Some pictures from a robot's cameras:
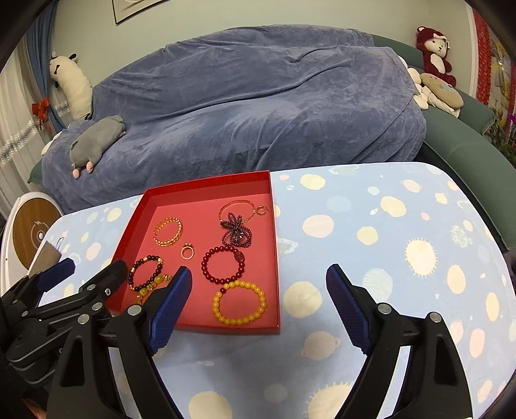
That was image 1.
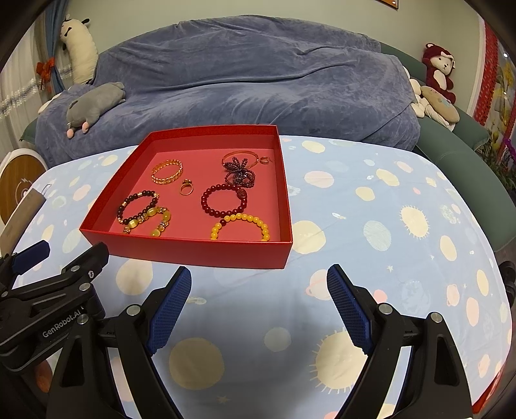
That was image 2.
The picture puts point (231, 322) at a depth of 6.5 in.
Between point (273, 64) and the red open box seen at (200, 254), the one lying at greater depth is point (273, 64).
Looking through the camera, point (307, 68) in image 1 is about 35.0 in away.
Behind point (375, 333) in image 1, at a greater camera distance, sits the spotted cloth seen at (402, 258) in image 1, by 6.7 in.
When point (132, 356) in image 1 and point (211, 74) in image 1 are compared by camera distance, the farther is point (211, 74) in image 1.
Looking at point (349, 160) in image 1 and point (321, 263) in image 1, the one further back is point (349, 160) in image 1.
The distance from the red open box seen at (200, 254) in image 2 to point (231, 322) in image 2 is 2.8 in.
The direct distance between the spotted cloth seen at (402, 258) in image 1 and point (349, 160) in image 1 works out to 26.8 in.
